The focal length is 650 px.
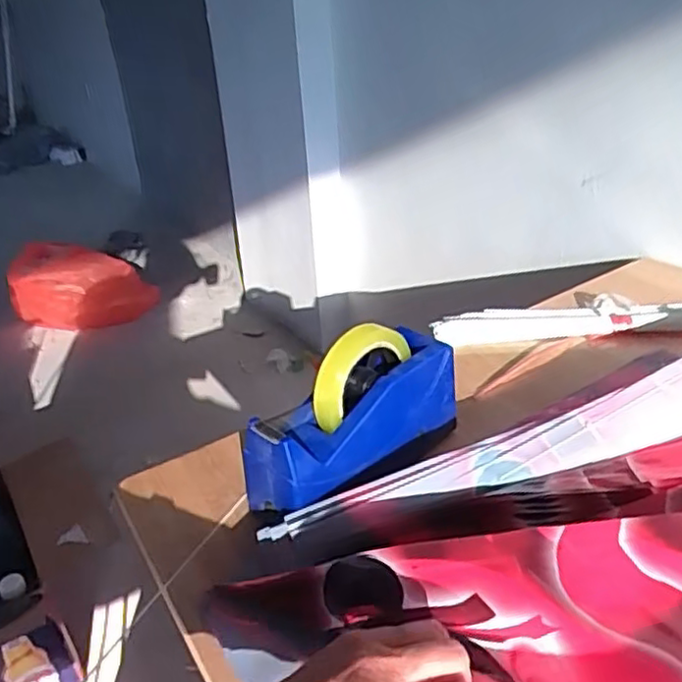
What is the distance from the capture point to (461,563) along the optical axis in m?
0.398

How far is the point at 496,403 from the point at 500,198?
0.553m

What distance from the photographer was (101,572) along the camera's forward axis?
110.2 centimetres

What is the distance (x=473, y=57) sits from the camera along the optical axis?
3.288 ft

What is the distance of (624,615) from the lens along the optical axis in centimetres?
37.9

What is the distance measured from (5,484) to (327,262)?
88.0cm

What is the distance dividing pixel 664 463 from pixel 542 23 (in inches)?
23.74

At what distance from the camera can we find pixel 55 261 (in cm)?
185.1

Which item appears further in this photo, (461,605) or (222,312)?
(222,312)

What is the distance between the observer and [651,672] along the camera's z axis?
348 mm

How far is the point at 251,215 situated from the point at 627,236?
109.7 cm

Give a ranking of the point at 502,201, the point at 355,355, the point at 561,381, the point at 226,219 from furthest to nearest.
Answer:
1. the point at 226,219
2. the point at 502,201
3. the point at 561,381
4. the point at 355,355

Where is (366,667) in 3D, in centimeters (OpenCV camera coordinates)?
(1.1, 14.8, 29.7)

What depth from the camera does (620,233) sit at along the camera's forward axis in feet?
3.479

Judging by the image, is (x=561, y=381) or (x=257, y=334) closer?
(x=561, y=381)

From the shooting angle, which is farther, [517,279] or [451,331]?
[517,279]

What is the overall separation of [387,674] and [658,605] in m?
0.190

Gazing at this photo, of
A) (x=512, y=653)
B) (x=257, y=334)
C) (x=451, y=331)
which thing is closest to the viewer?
(x=512, y=653)

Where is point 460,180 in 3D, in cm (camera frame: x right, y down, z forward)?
(21.3, -28.7, 116.9)

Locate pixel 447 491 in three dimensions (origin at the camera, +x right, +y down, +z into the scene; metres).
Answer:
(0.081, 0.115, 0.498)

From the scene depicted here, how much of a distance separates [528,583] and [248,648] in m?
0.190

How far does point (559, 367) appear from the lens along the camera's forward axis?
2.313ft

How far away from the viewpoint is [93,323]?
77.75 inches
